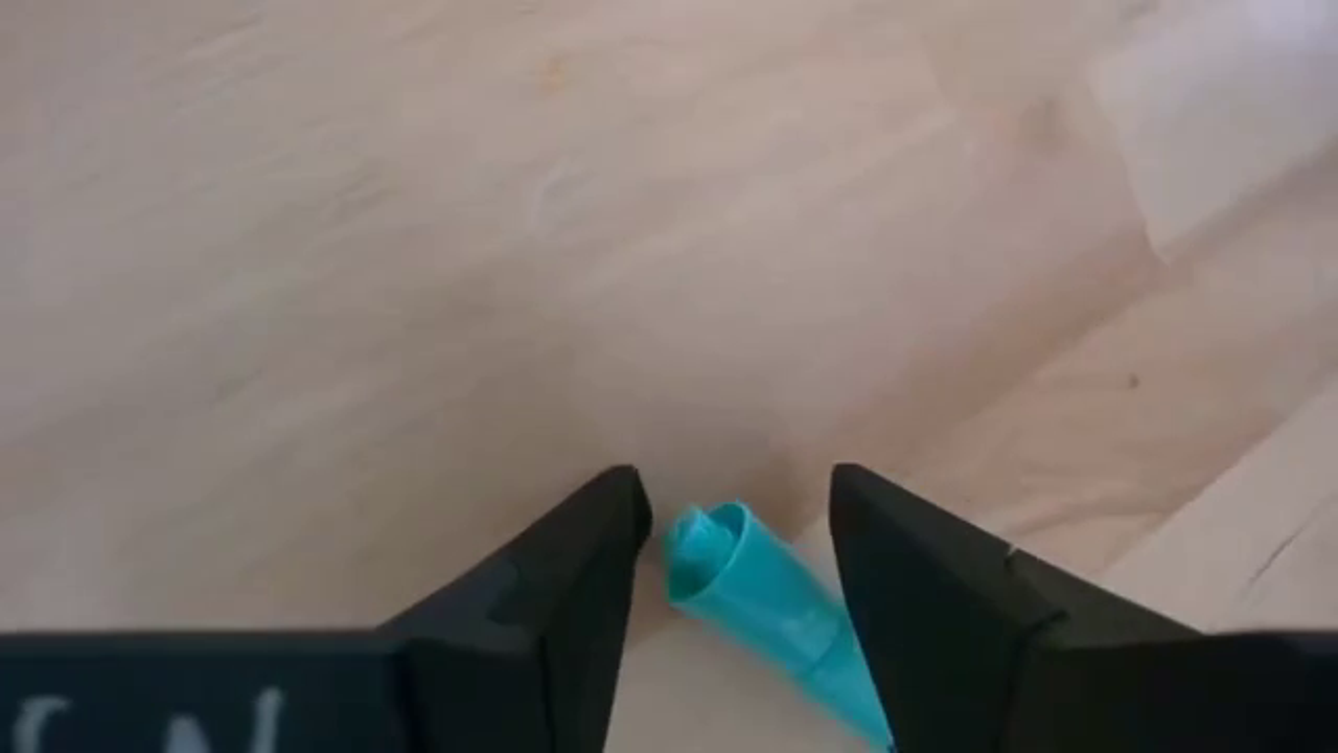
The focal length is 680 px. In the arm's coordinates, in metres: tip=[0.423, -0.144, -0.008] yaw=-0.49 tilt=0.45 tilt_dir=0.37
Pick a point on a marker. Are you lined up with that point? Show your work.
Marker: at (764, 603)
Going straight down, the gripper lands at: (737, 500)
Gap right in the picture ~ 0.000 m
Gap up in the picture ~ -0.013 m
Picture right, in the arm's axes = (cos(yaw), sin(yaw)) = (cos(-0.49), sin(-0.49)) = (0.882, -0.471)
Picture up, in the arm's axes = (-sin(yaw), cos(yaw)) = (0.471, 0.882)
Move = gap right * picture right + gap up * picture up = 0.000 * (0.882, -0.471) + (-0.013) * (0.471, 0.882) = (-0.006, -0.011) m
Target = tip + move = (0.423, -0.144) + (-0.006, -0.011) = (0.417, -0.155) m
Distance to move = sqrt((-0.006)**2 + (-0.011)**2) = 0.013 m
Lined up (within 0.02 m)? 0.013 < 0.02, so yes
